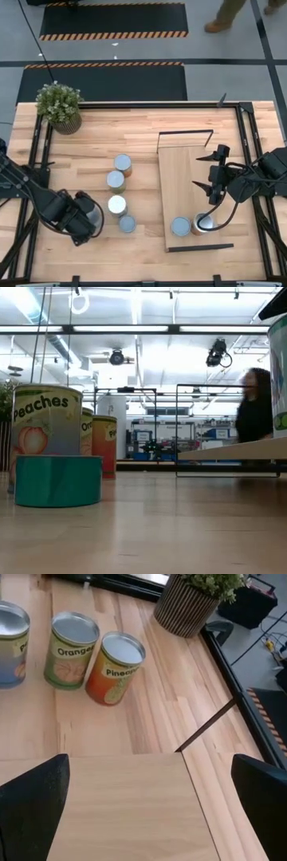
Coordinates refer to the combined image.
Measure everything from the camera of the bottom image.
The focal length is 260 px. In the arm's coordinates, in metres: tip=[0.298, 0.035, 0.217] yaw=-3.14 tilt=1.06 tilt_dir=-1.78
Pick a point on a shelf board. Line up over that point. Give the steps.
Shelf board: at (116, 805)
Going straight down, the gripper lands at: (72, 852)
Offset right in the image ≈ 0.044 m
Offset up in the image ≈ 0.053 m
Image right, in the arm's axes = (cos(yaw), sin(yaw)) = (cos(-3.14), sin(-3.14)) = (-1.000, -0.002)
Image up, in the arm's axes = (-sin(yaw), cos(yaw)) = (0.002, -1.000)
Move = offset right × image right + offset up × image up = 0.044 × (-1.000, -0.002) + 0.053 × (0.002, -1.000) = (-0.044, -0.053) m
New position = tip + move = (0.298, 0.035) + (-0.044, -0.053) = (0.254, -0.018) m
Distance to move = √((-0.044)² + (-0.053)²) = 0.069 m
Lined up before the move (within 0.02 m)? 0.069 ≥ 0.02, so no
